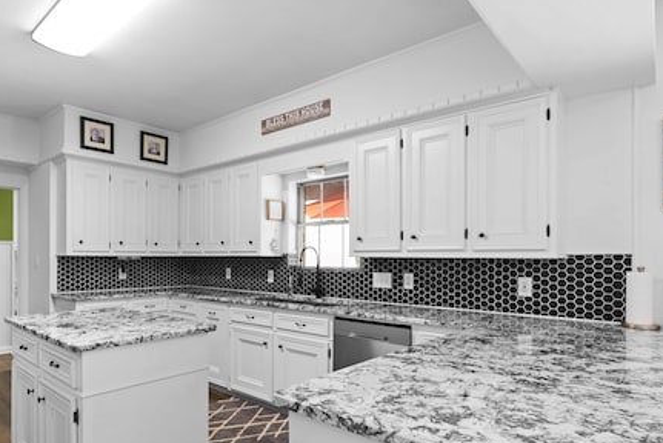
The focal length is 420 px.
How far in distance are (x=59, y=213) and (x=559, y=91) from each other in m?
4.56

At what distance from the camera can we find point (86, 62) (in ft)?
10.9

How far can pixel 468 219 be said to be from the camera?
9.40ft

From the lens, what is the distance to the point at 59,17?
8.51 feet

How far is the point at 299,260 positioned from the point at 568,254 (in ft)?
8.07

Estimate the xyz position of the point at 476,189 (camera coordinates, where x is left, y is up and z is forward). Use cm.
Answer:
(-94, 19, 285)

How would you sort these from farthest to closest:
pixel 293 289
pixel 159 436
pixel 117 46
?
pixel 293 289, pixel 117 46, pixel 159 436

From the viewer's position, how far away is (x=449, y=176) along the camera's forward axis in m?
2.97

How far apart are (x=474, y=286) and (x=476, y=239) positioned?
461 millimetres

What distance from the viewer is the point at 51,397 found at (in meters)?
1.95

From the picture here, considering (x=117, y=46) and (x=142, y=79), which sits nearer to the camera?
(x=117, y=46)

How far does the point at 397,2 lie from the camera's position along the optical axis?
2.62 metres

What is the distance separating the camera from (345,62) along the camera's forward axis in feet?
11.2

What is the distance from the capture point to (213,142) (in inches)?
188

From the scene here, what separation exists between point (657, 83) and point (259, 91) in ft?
9.52

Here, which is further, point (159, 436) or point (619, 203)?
point (619, 203)

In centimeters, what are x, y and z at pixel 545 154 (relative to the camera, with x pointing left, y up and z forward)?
(-126, 38, 261)

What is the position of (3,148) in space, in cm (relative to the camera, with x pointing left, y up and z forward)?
(342, 75, 439)

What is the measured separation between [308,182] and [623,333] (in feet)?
9.72

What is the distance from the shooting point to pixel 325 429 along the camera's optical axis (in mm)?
962

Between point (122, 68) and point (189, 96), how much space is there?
70 centimetres

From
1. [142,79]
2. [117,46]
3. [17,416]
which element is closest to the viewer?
[17,416]

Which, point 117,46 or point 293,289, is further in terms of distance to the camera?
point 293,289
